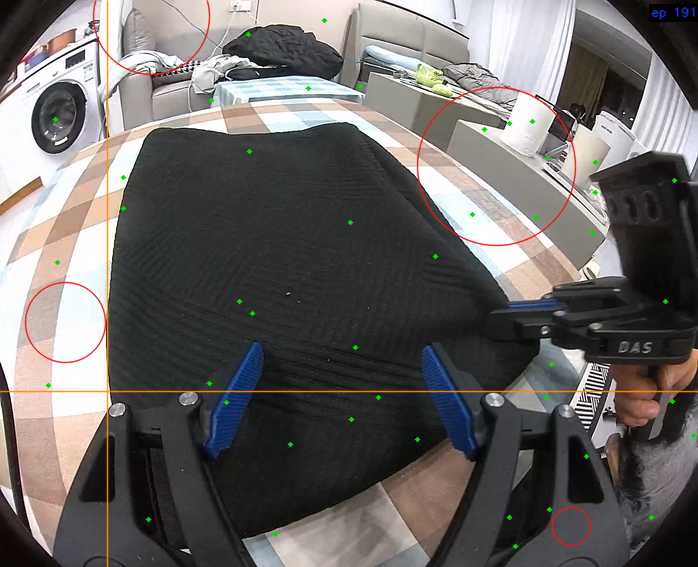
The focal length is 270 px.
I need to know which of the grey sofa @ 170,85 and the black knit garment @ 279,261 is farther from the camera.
The grey sofa
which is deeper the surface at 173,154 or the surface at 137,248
The surface at 173,154
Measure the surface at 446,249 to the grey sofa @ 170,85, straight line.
2003 millimeters
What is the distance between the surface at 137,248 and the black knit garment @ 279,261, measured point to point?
115 millimeters
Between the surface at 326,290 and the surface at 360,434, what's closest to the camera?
The surface at 360,434
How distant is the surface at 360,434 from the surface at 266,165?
253 millimeters
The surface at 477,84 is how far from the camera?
2163 millimeters
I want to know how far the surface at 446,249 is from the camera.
181 millimeters
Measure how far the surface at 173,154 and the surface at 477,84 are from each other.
3324 millimeters
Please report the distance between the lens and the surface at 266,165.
254 millimeters
